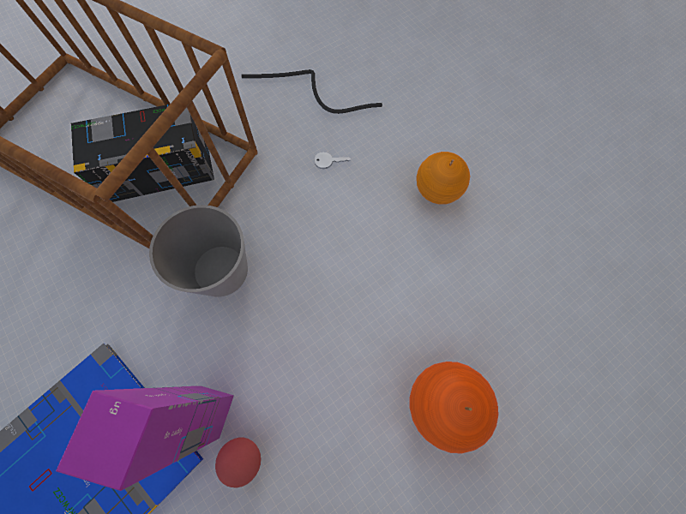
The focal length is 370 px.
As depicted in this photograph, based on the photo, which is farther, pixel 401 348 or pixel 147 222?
pixel 147 222

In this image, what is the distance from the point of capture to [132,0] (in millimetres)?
573

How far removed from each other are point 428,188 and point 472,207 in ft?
0.258

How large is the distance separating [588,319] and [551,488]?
0.192m

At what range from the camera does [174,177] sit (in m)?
0.358

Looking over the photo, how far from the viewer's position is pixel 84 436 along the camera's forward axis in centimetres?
20.7

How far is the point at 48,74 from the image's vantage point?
0.508 m

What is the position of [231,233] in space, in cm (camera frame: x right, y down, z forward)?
(-12.4, -2.6, 40.5)

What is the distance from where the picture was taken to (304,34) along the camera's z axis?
56.3 cm

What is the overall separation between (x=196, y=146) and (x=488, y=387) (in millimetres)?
398

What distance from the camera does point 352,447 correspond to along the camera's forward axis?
1.255 feet

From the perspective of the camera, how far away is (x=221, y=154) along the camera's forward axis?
1.606 ft

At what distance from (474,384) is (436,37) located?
51.7 cm

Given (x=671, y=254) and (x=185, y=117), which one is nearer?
(x=185, y=117)

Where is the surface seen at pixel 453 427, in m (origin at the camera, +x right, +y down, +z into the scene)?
(0.098, 0.152, 0.324)

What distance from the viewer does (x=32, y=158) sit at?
0.294m

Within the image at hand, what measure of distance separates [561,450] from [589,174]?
35.4 cm

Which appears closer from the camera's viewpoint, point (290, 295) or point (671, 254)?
point (290, 295)

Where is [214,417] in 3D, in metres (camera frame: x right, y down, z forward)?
(-0.120, 0.151, 0.343)

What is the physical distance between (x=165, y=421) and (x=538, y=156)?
20.94 inches

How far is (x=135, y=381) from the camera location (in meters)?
0.387
